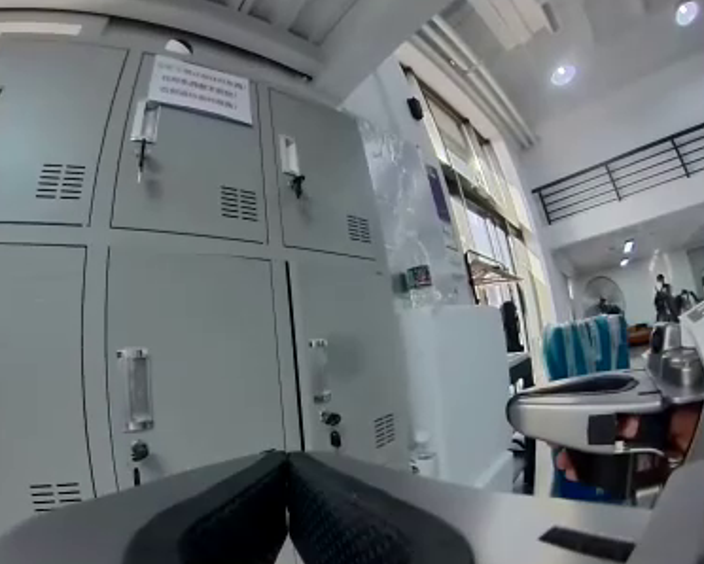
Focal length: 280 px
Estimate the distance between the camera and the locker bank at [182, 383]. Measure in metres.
0.316 m
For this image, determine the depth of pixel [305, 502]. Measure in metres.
0.080 m
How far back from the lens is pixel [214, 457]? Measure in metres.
0.316 m
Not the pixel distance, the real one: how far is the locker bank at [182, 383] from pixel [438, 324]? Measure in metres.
0.516 m
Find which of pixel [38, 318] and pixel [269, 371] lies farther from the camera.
Pixel [269, 371]
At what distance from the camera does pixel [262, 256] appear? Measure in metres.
0.458 m
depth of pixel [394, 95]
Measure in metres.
2.201 m
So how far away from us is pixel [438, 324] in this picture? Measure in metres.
0.627 m
